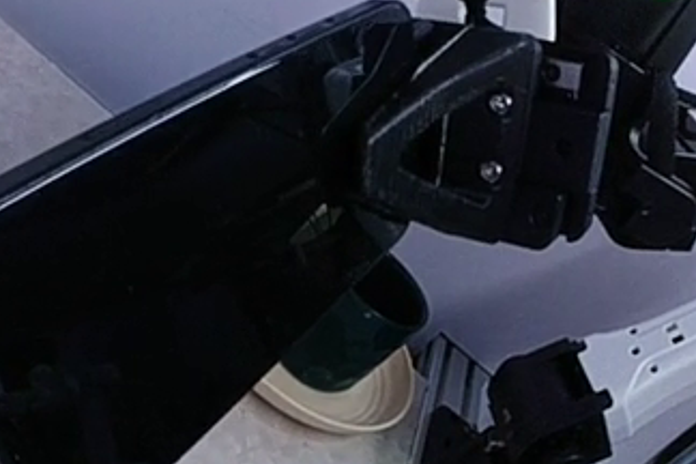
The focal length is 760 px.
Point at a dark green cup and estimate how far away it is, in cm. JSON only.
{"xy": [372, 321], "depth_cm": 49.8}
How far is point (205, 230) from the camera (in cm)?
14.0
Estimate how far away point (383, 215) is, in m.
0.20
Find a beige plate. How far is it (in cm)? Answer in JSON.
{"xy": [377, 402], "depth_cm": 56.9}
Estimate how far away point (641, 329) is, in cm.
47.3
